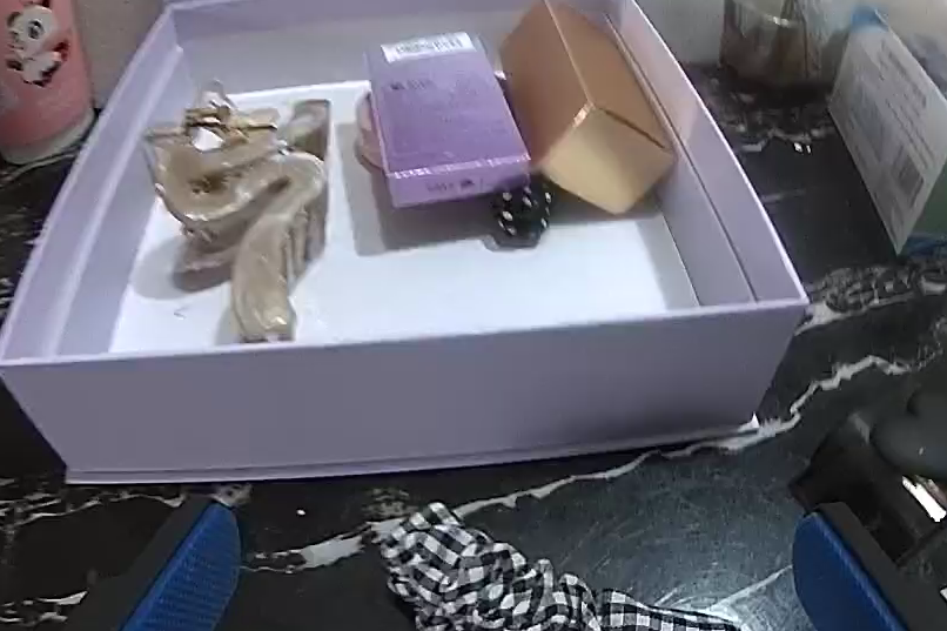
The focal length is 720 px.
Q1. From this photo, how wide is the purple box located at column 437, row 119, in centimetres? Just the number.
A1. 5.2

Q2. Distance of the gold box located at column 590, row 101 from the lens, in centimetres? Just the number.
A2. 24.7

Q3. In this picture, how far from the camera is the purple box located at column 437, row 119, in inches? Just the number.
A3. 10.4

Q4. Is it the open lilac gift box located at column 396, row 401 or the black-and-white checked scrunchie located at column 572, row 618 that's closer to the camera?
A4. black-and-white checked scrunchie

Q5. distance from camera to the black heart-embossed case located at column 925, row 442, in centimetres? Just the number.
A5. 17.9

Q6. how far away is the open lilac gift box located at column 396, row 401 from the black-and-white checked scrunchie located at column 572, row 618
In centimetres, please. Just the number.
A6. 7.1

